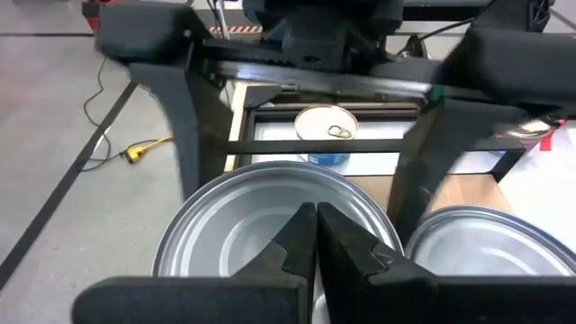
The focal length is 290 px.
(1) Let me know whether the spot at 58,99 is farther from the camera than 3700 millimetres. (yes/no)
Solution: No.
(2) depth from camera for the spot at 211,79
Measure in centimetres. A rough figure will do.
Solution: 13 centimetres.
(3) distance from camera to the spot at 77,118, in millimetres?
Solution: 1702 millimetres.
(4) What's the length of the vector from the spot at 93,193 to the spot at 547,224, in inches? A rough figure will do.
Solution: 63 inches.
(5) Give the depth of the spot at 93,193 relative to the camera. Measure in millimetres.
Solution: 1355 millimetres.
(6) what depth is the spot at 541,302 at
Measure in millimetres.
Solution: 35 millimetres.
